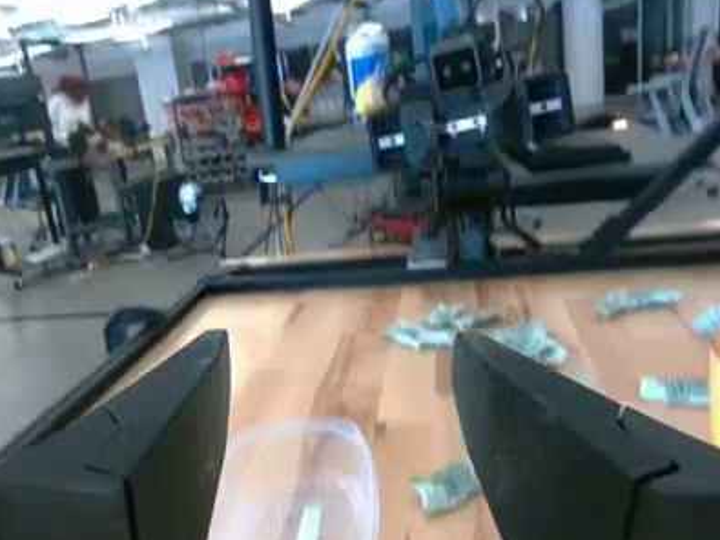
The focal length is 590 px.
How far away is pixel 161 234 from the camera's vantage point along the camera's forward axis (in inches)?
130.56

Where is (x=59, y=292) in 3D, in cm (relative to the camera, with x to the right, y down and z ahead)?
(-153.9, 11.8, 285.7)

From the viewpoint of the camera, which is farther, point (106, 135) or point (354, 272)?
point (106, 135)

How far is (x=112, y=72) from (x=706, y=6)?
3446 mm

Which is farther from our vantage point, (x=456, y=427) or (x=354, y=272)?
(x=354, y=272)

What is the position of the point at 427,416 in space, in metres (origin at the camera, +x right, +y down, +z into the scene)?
(0.041, 0.093, 0.384)

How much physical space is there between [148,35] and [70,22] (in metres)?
0.52

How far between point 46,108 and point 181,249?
119.7 cm

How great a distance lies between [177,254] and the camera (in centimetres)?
314.9

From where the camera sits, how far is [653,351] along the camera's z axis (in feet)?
1.38

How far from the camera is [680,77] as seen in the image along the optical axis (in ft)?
10.68

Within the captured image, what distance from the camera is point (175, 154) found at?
3.41m

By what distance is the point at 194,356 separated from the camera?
0.09m

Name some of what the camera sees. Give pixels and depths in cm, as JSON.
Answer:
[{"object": "tub", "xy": [294, 495], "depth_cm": 32.8}]

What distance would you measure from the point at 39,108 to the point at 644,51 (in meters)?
3.43

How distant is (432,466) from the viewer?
0.34 m

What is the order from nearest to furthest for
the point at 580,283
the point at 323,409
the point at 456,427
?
the point at 456,427
the point at 323,409
the point at 580,283

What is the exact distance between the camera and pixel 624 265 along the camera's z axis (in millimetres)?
575
